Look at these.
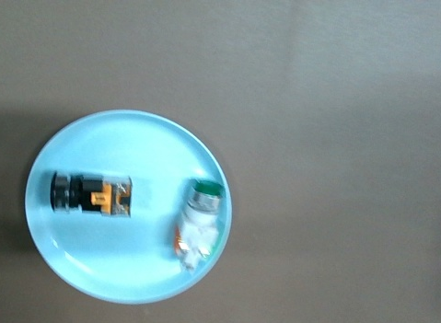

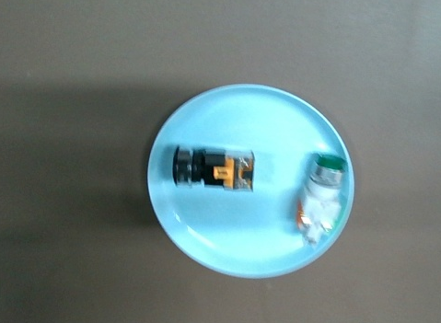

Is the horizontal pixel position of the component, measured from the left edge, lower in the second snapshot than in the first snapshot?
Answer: no
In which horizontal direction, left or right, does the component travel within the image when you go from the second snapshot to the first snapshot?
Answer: left
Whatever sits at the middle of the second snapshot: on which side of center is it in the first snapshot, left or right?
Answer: left
